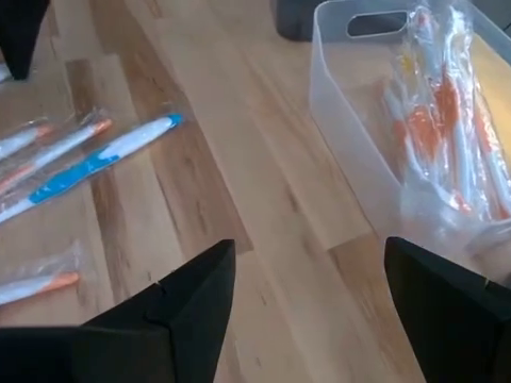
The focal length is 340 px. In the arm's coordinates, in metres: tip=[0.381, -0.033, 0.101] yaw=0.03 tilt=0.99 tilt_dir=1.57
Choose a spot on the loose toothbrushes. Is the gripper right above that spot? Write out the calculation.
Loose toothbrushes: pixel (62, 183)
Where the gripper would land: (292, 334)
Error right in the image ≈ -0.157 m
Error up in the image ≈ 0.091 m
Image right, in the arm's axes = (cos(yaw), sin(yaw)) = (cos(0.03), sin(0.03)) = (1.000, 0.030)
Image up, in the arm's axes = (-sin(yaw), cos(yaw)) = (-0.030, 1.000)
Move = error right · image right + error up · image up = -0.157 · (1.000, 0.030) + 0.091 · (-0.030, 1.000) = (-0.160, 0.086) m
Target = tip + move = (0.381, -0.033) + (-0.160, 0.086) = (0.221, 0.053) m
Length of the move = √((-0.160)² + 0.086²) = 0.182 m
Lined up (within 0.02 m)? 0.182 ≥ 0.02, so no
